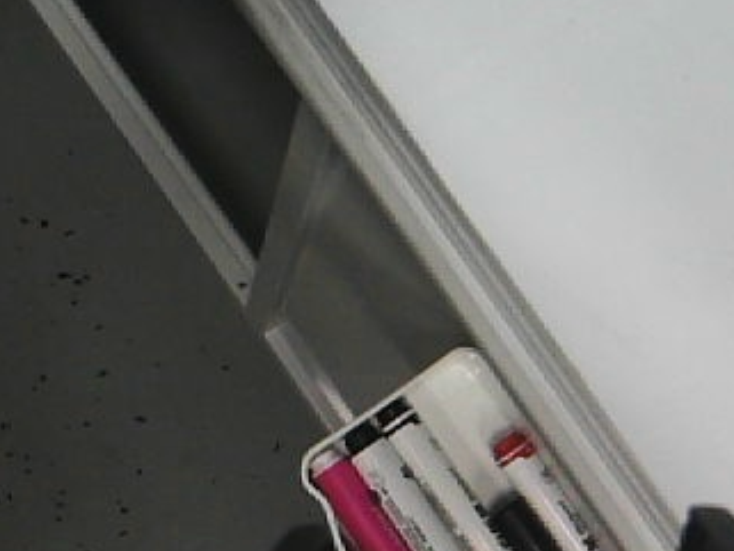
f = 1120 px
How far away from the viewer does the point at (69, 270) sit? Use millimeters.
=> 1132 millimeters
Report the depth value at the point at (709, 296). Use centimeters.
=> 26.0 centimeters
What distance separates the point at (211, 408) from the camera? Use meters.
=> 1.115 meters
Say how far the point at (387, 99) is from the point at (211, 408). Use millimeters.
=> 842 millimeters
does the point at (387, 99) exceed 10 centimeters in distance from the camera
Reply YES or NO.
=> YES
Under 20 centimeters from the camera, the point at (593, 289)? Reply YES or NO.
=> NO
